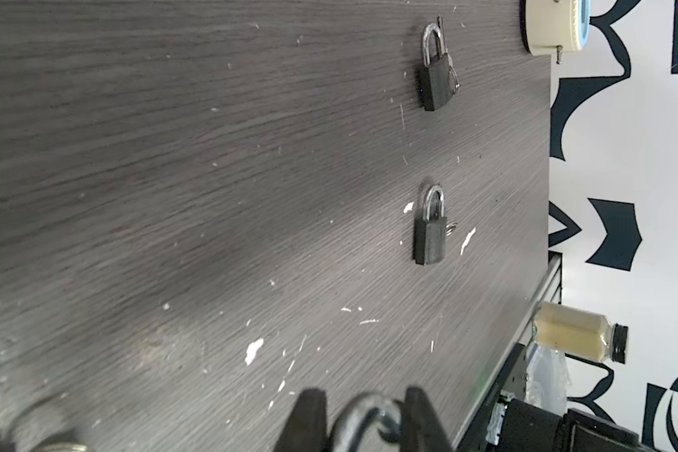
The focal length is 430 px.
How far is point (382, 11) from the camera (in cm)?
25.0
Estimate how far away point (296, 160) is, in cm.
20.3
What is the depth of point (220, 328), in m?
0.174
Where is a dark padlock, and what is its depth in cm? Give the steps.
Pixel: (432, 218)
Opposite edges: (428, 263), (434, 185)
Size in the image = sqrt((434 - 428)**2 + (263 - 185)**2) = 78 px
Physical size ~ 5.2 cm
Depth = focal length * physical size / size in the image = 430 * 5.2 / 78 = 28.7 cm
